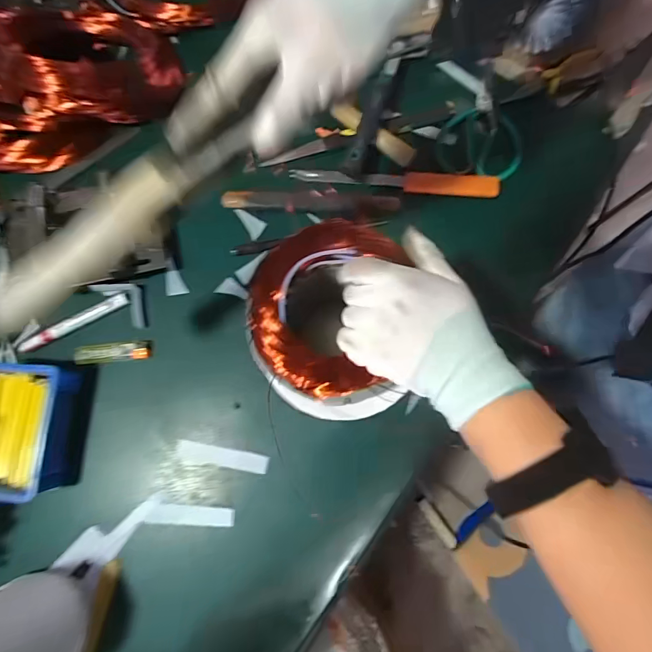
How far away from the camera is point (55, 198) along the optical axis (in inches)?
21.64

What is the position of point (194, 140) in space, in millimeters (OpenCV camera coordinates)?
(-85, -120, 265)

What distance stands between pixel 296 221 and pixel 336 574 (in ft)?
1.44

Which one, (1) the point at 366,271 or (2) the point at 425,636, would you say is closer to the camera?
(1) the point at 366,271

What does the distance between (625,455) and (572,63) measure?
0.53m

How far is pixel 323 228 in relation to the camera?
13.72 inches

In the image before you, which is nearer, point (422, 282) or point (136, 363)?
point (422, 282)

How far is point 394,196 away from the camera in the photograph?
548 mm

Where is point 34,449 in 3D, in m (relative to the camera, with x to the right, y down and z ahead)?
(-0.328, 0.139, 0.462)

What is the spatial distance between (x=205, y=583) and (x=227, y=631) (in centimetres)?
5.4

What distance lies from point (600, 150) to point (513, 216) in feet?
0.47

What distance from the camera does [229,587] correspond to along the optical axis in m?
0.47

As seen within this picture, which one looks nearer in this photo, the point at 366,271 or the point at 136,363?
the point at 366,271

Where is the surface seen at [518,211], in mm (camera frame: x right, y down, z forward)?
(251, -149, 534)

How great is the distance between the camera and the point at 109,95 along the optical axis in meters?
0.55

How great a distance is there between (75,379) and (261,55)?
1.433ft

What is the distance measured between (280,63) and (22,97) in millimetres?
469

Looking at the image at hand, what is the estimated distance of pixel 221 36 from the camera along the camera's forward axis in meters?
0.73

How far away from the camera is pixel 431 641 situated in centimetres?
116.1

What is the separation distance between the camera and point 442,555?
115.7 centimetres

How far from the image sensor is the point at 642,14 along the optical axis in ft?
1.96

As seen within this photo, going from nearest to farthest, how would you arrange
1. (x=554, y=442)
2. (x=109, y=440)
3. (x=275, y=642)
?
1. (x=554, y=442)
2. (x=275, y=642)
3. (x=109, y=440)

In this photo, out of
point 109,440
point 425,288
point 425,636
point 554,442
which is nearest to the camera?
point 554,442
